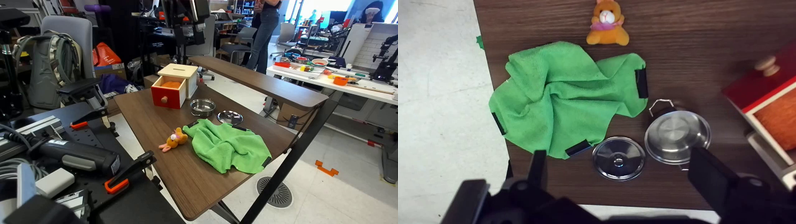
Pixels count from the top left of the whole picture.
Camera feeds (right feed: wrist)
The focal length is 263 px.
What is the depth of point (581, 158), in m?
0.504
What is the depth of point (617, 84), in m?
0.419
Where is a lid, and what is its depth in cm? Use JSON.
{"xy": [619, 152], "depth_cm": 48.2}
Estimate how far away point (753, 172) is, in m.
0.457
